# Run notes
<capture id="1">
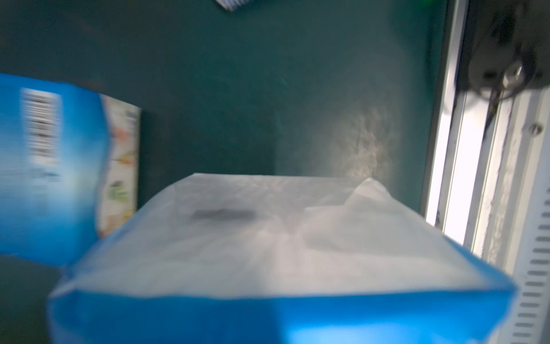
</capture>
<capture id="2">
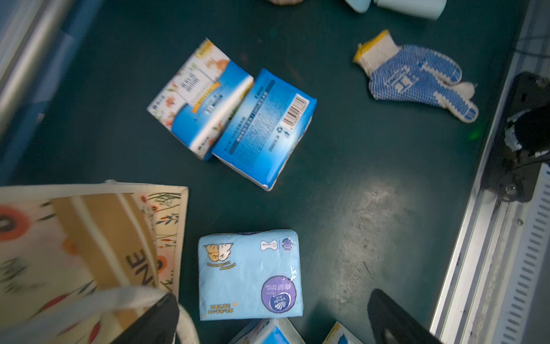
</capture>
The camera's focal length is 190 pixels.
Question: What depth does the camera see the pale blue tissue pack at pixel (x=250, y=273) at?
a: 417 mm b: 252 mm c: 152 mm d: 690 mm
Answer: b: 252 mm

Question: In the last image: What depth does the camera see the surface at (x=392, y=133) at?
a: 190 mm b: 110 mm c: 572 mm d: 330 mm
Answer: d: 330 mm

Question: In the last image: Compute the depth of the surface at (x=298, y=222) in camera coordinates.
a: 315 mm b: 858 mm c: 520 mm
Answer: a: 315 mm

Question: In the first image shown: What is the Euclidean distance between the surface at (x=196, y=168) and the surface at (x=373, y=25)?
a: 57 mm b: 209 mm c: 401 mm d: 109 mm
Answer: b: 209 mm

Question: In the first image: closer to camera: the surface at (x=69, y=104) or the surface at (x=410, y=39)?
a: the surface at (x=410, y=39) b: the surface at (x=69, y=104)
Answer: b: the surface at (x=69, y=104)

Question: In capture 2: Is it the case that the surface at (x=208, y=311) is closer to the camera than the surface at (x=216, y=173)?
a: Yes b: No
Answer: a: Yes

